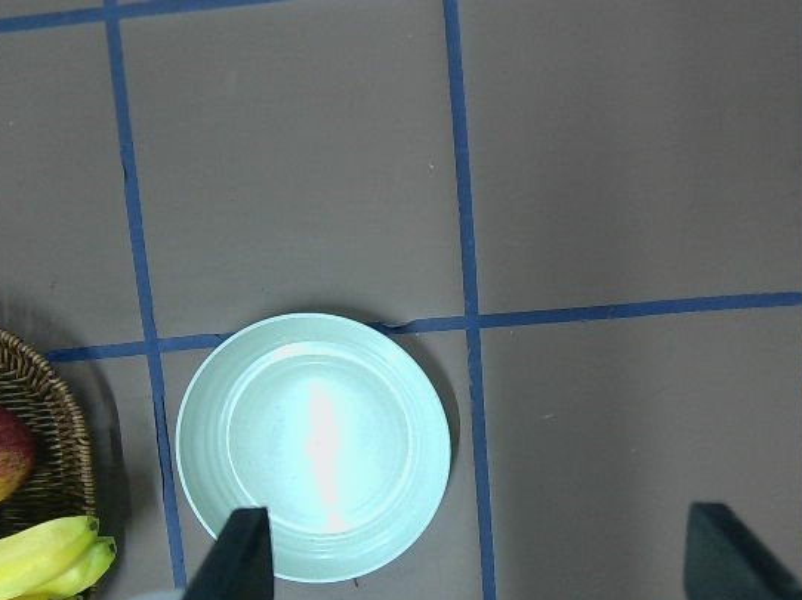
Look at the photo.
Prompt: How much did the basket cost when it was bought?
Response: The photo can't show that, so I can't tell what the basket cost.

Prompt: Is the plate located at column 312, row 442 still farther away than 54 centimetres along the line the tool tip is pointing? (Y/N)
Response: N

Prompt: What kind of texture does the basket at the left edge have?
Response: It has a woven, wicker-like texture.

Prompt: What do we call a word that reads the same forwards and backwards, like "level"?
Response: A word like that is called a palindrome.

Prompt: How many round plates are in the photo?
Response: Just one.

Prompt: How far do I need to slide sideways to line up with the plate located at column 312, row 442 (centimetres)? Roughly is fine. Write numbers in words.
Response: left: ten centimetres

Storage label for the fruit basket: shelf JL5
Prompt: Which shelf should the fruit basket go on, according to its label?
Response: The fruit basket should go on shelf JL5.

